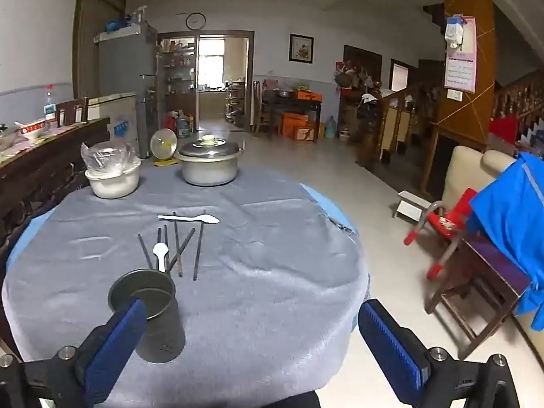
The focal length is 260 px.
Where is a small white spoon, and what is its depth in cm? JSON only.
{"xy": [208, 218], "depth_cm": 59.6}
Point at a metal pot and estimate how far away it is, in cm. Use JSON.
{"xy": [208, 159], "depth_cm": 70.7}
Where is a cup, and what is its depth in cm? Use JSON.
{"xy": [162, 342], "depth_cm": 25.9}
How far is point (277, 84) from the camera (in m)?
4.305
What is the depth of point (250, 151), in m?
3.402
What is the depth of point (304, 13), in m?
3.564
